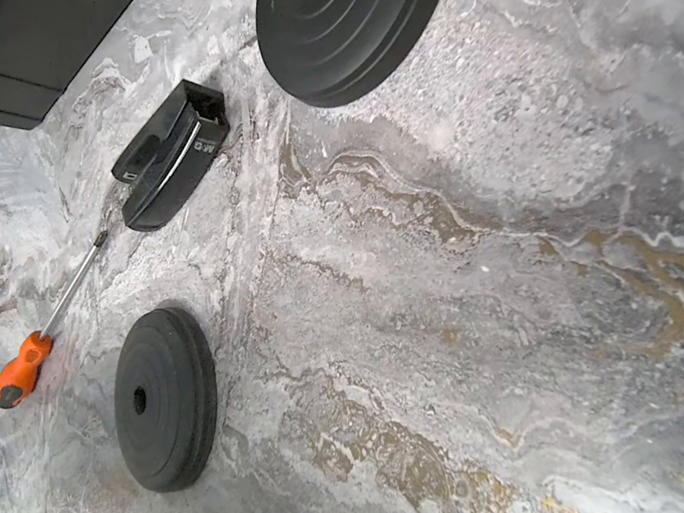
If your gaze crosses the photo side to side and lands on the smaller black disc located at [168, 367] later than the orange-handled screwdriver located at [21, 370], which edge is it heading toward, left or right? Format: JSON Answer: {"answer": "right"}
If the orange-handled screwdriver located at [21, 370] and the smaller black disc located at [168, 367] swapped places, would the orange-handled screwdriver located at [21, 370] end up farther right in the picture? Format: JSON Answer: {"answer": "yes"}
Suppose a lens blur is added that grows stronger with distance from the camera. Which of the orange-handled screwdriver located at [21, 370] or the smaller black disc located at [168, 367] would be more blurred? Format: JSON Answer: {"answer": "the orange-handled screwdriver"}
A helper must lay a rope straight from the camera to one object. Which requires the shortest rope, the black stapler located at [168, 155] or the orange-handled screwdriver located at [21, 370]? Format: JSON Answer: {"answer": "the black stapler"}
